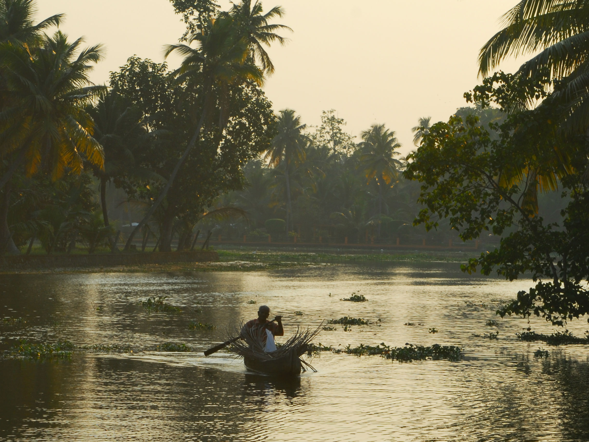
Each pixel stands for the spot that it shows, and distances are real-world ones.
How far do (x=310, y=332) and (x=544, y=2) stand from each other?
28.3 feet

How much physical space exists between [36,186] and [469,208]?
32.6m

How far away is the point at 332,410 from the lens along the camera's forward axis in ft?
37.2

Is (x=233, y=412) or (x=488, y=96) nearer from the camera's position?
(x=233, y=412)

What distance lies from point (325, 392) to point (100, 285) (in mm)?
23192

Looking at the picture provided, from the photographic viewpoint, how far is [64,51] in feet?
136

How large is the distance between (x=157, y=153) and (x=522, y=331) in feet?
114

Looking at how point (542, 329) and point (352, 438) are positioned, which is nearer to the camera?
point (352, 438)

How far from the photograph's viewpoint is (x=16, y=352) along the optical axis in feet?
51.2

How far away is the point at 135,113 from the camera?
5159 cm

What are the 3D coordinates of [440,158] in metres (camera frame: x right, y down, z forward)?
(3.02, -1.31, 18.60)

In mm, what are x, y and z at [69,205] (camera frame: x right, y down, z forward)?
(-12171, -816, 46827)

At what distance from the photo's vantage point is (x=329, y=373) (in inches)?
575

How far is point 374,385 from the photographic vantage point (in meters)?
13.4

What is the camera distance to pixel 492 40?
2089 centimetres

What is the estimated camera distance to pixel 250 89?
181ft

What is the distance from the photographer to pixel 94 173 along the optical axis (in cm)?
5157

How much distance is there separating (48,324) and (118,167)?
31.2m

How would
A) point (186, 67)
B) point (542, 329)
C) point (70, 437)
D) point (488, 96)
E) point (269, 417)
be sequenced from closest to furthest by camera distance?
point (70, 437), point (269, 417), point (488, 96), point (542, 329), point (186, 67)

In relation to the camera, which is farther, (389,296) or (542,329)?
(389,296)

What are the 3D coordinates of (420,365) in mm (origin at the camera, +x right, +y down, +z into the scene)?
(2200, 2532, 15759)

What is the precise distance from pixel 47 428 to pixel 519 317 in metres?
18.9

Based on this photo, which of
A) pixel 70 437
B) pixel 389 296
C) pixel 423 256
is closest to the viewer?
pixel 70 437
